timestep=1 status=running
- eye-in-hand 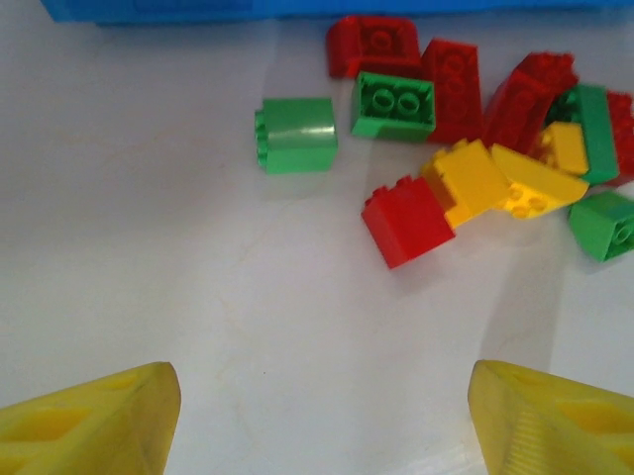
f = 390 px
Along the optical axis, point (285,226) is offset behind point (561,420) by 6.5 inches.
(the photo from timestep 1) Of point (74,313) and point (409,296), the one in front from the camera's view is point (74,313).
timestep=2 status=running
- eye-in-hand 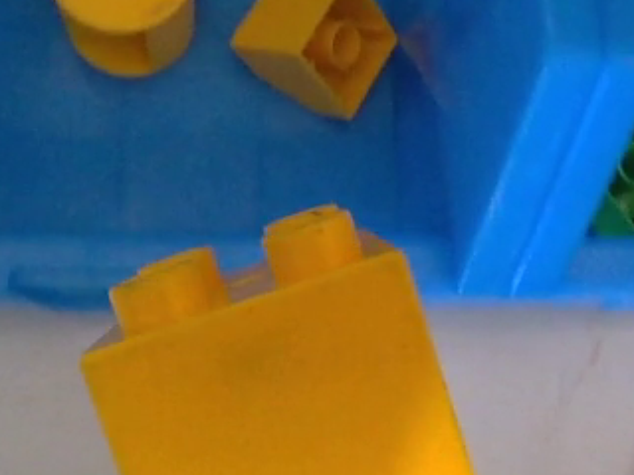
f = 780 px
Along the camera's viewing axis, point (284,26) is 8.7 inches out.
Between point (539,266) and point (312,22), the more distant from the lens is point (312,22).
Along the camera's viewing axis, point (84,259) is 6.9 inches out.
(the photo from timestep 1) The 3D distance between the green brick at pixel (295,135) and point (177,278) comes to 3.9 inches.
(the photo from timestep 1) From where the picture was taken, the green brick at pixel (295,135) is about 8.2 inches away.
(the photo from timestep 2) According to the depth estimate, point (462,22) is 7.0 inches from the camera.
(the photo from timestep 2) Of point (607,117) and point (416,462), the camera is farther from point (607,117).
